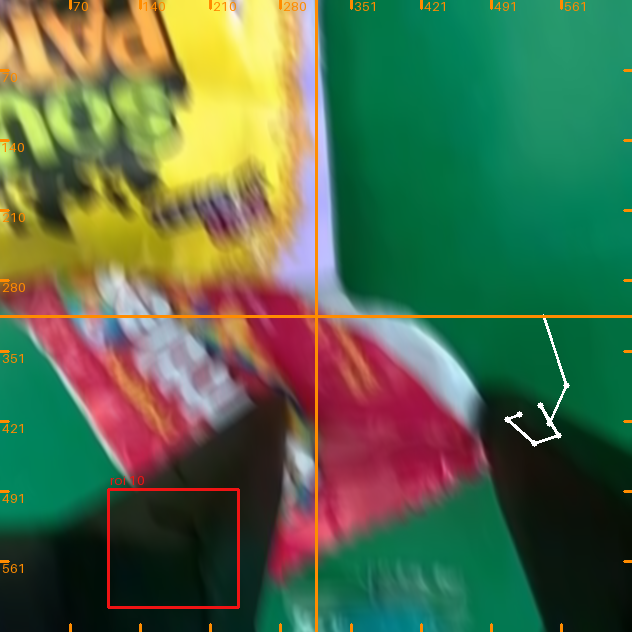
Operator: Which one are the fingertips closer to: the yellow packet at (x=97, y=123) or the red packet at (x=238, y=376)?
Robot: red packet
